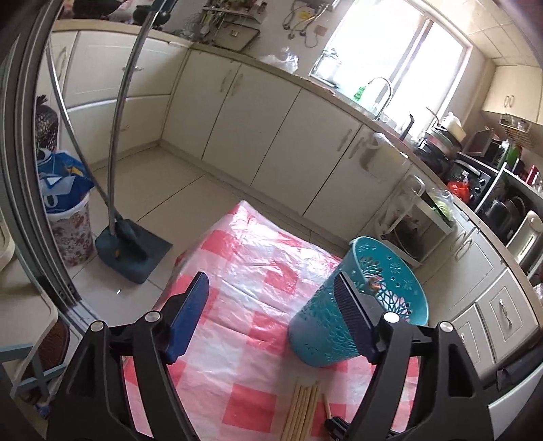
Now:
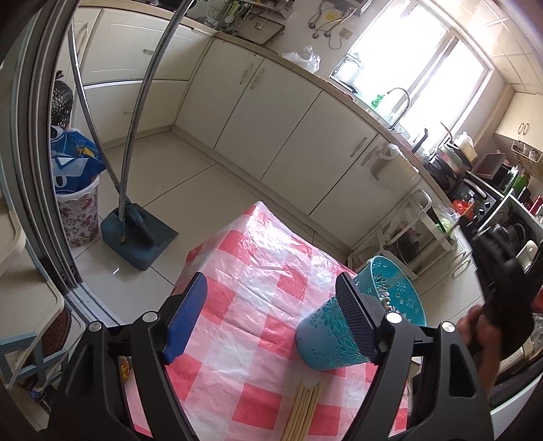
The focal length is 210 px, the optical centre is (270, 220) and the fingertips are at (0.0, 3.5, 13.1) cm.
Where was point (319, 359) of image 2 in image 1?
[314, 354]
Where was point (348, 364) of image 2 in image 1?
[345, 357]
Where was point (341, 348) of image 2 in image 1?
[334, 340]
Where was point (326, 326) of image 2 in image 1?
[315, 317]
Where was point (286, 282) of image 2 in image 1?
[274, 277]
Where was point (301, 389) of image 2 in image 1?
[298, 387]
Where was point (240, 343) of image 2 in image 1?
[226, 342]
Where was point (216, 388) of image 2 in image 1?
[201, 389]
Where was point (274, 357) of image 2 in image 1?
[265, 354]
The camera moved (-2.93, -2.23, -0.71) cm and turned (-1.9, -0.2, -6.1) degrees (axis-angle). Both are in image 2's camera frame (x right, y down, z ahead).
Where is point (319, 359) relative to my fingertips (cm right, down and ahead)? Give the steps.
Same point in image 1: (314, 354)
Lens distortion: too large to triangulate
Depth by eye ≈ 23.6 cm
Right of the camera ≈ 6.8 cm
Down from the camera ≈ 19.1 cm
Offset = (right, down, depth) - fingertips = (6.8, 19.1, 23.6) - (0.0, 3.5, 13.1) = (6.8, 15.6, 10.5) cm
If I closed now, would that point be between the fingertips? no
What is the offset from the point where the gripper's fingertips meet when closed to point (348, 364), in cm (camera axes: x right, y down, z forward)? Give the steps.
Same point in image 1: (345, 357)
Lens distortion: too large to triangulate
Depth by eye ≈ 21.8 cm
Right of the camera ≈ 10.4 cm
Down from the camera ≈ 19.2 cm
Offset = (right, down, depth) - fingertips = (10.4, 19.2, 21.8) - (0.0, 3.5, 13.1) = (10.4, 15.7, 8.7) cm
If I closed now, would that point be between the fingertips? no
